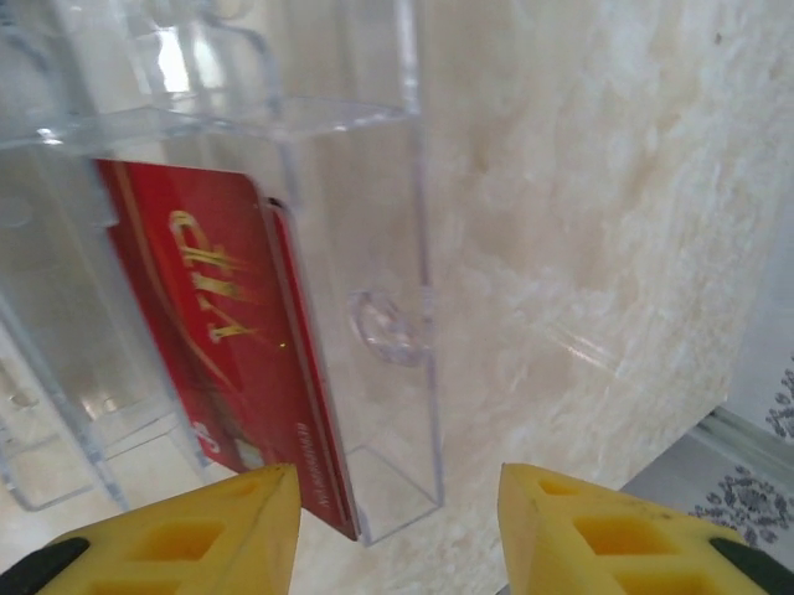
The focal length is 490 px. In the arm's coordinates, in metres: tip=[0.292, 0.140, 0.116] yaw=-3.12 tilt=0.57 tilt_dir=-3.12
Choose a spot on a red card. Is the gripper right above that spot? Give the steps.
Red card: at (202, 247)
Spot straight below the gripper: (234, 289)
Gap right in the image ≈ -0.022 m
Gap up in the image ≈ 0.044 m
Image right, in the arm's axes = (cos(yaw), sin(yaw)) = (cos(-3.12), sin(-3.12)) = (-1.000, -0.022)
Image up, in the arm's axes = (-sin(yaw), cos(yaw)) = (0.022, -1.000)
Move = gap right · image right + gap up · image up = -0.022 · (-1.000, -0.022) + 0.044 · (0.022, -1.000) = (0.023, -0.044) m
New position = tip + move = (0.292, 0.140) + (0.023, -0.044) = (0.315, 0.096) m
Length of the move = √(0.023² + (-0.044)²) = 0.050 m
Lined up (within 0.02 m)? 0.050 ≥ 0.02, so no
